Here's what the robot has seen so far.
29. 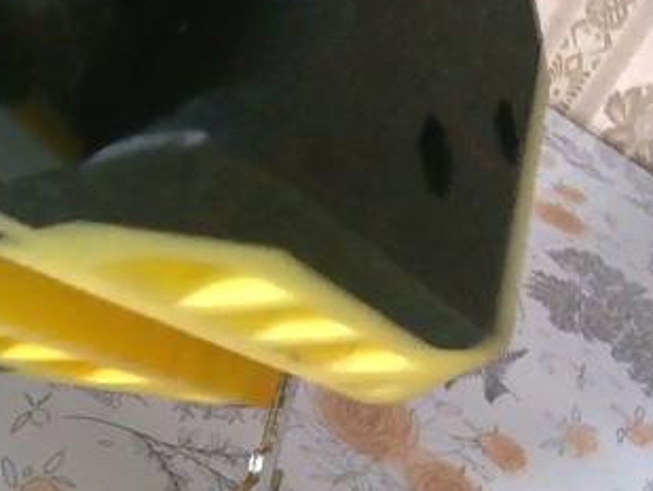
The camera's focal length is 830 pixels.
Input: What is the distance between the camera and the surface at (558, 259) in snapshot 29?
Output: 47.1 centimeters
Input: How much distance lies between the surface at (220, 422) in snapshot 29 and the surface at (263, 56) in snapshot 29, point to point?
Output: 25.8 centimeters
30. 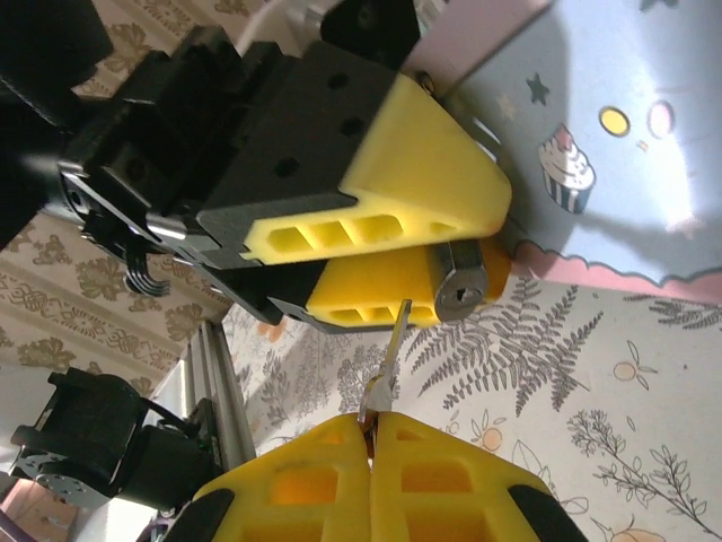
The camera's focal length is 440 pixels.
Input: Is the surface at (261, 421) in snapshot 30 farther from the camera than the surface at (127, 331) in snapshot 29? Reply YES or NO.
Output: YES
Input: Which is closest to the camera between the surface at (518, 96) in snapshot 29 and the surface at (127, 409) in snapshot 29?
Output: the surface at (518, 96) in snapshot 29
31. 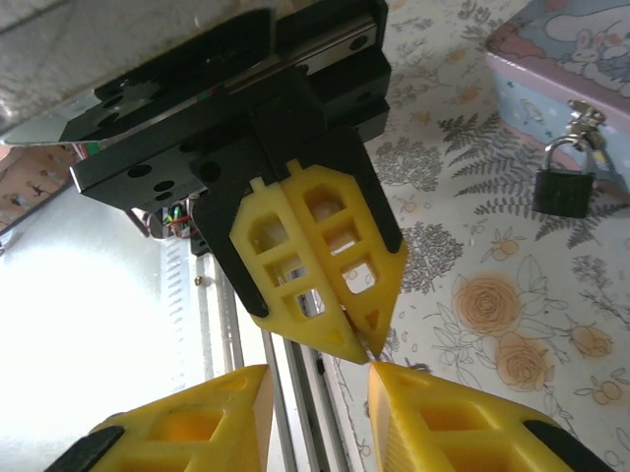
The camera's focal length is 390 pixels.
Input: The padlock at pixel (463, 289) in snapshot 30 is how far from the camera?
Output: 11.5 centimeters
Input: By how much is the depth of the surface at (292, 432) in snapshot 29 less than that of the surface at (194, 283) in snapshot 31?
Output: 8.2 centimeters
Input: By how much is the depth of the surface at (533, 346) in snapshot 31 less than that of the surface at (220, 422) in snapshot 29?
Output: 6.5 centimeters
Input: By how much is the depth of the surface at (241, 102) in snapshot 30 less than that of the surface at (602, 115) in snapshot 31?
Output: 7.6 centimeters
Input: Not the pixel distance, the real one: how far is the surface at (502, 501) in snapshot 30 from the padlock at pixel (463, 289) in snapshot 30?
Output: 6.2 centimeters
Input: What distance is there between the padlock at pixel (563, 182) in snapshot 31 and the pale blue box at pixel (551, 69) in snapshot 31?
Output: 6.7 centimeters
